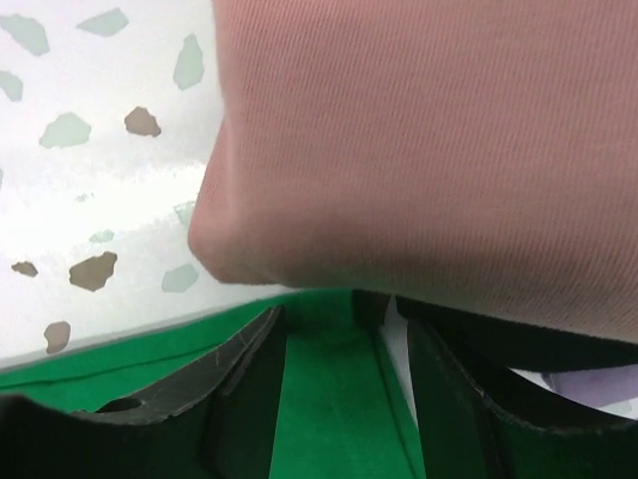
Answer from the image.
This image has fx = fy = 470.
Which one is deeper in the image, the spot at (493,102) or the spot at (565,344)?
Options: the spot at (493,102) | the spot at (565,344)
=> the spot at (565,344)
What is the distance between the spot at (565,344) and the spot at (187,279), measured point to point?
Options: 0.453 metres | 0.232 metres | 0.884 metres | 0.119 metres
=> 0.119 metres
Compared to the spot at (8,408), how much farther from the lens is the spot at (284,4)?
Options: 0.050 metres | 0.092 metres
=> 0.050 metres
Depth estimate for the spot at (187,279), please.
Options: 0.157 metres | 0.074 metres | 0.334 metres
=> 0.157 metres
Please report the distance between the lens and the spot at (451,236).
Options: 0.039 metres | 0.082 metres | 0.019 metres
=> 0.082 metres
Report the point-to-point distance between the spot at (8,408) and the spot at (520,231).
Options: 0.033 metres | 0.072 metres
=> 0.072 metres
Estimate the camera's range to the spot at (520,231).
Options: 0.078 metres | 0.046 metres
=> 0.078 metres
